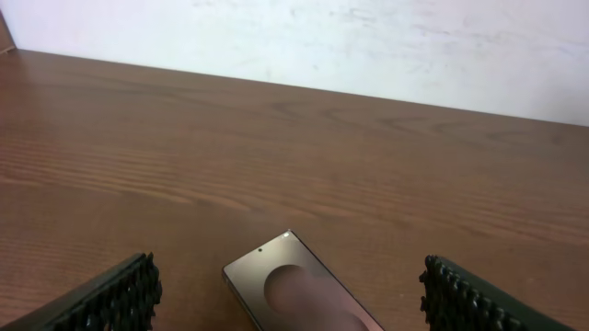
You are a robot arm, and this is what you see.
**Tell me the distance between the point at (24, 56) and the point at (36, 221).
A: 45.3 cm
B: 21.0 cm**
A

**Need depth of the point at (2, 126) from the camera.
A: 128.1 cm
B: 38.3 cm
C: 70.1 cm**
B

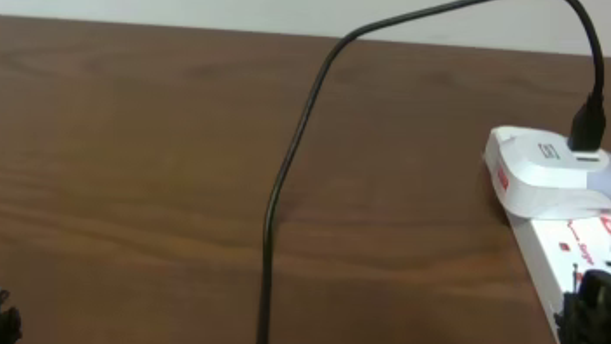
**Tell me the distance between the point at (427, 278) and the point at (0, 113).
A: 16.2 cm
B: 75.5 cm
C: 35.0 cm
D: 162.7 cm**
C

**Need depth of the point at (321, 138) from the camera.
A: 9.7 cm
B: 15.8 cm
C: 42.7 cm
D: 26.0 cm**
C

